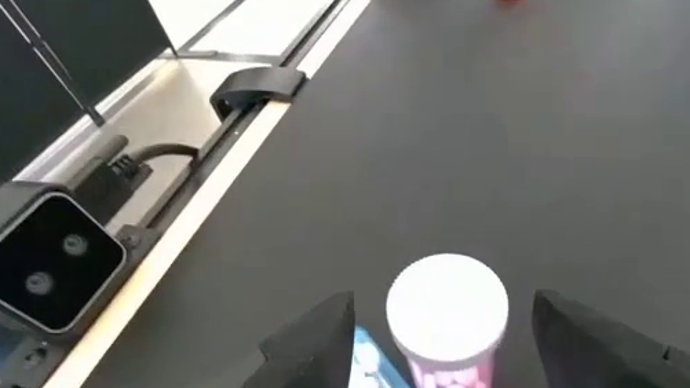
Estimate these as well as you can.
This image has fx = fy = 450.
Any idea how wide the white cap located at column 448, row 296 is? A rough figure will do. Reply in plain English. 26 mm
